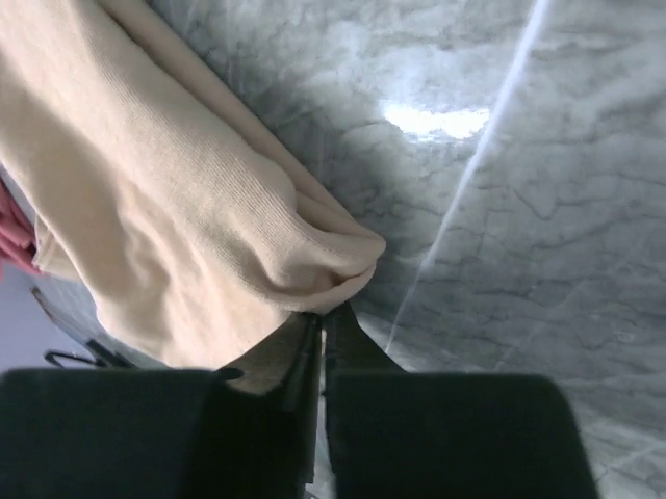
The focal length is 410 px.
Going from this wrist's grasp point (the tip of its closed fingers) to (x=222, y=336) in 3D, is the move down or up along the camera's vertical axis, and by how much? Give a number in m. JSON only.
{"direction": "down", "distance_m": 0.021}

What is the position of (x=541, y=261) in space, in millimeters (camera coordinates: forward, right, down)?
(97, 48, 3)

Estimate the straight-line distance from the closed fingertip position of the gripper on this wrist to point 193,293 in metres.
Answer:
0.071

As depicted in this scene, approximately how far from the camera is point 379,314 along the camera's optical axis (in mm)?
146

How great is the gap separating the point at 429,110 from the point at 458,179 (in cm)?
1.8

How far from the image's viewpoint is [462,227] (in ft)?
0.347

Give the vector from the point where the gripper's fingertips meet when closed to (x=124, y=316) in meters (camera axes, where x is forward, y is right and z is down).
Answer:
(0.063, -0.108, 0.018)

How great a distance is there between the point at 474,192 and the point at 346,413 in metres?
0.078

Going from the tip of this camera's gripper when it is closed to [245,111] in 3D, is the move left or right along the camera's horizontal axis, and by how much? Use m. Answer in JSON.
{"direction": "left", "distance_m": 0.025}

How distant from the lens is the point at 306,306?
0.119 m

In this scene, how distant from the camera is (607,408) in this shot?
0.109 metres

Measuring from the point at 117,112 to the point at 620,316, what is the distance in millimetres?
152

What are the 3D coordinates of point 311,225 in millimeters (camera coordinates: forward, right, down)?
(124, -9, -7)

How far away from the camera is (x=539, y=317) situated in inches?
4.19

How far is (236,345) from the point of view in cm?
17.8

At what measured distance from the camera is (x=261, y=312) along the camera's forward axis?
0.153 m

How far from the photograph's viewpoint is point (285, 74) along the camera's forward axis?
11.3 centimetres

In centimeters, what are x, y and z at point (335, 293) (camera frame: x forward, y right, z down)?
(12.3, -0.2, 1.4)

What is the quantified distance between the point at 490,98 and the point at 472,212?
0.092 feet

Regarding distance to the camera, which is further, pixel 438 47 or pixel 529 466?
pixel 438 47

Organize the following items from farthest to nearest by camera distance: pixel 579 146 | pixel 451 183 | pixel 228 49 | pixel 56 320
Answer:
pixel 56 320
pixel 228 49
pixel 451 183
pixel 579 146

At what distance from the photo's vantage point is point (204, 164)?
11.9 centimetres

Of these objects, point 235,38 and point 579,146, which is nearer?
point 579,146

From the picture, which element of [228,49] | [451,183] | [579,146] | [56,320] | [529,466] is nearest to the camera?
[529,466]

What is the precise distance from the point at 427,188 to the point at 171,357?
7.34 inches

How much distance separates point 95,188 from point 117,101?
0.254 ft
